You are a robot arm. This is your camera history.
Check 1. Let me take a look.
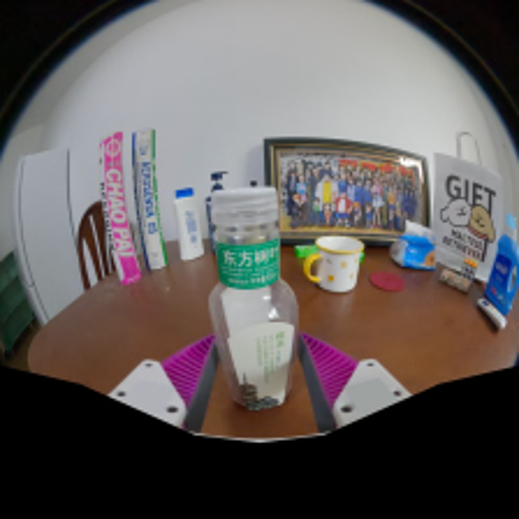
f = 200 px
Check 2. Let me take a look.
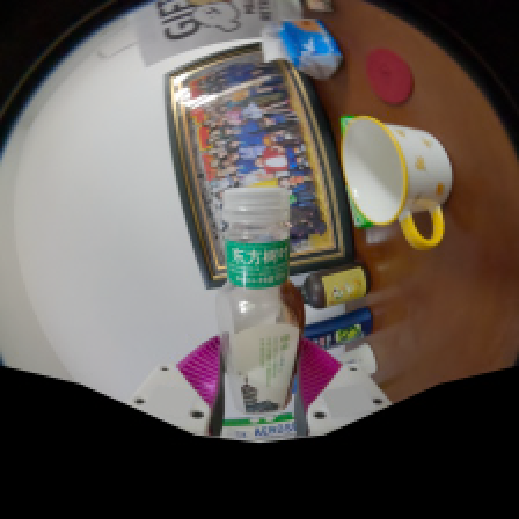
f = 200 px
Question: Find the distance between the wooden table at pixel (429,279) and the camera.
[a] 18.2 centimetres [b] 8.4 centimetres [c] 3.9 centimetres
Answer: [a] 18.2 centimetres

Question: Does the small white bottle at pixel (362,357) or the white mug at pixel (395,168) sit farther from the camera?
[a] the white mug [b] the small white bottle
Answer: [b] the small white bottle

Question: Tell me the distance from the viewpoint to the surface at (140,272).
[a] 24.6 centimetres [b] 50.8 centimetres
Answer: [b] 50.8 centimetres

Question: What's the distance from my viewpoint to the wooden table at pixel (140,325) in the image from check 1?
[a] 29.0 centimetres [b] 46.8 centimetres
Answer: [a] 29.0 centimetres

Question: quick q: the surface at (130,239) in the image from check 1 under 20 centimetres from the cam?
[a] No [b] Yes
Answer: [a] No

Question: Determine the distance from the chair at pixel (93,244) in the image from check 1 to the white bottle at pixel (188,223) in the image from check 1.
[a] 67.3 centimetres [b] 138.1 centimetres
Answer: [a] 67.3 centimetres

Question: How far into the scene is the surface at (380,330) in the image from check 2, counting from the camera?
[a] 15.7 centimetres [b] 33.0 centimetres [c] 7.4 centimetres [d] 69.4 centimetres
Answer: [b] 33.0 centimetres

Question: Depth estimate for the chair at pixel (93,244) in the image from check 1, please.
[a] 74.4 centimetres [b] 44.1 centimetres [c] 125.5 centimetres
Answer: [a] 74.4 centimetres

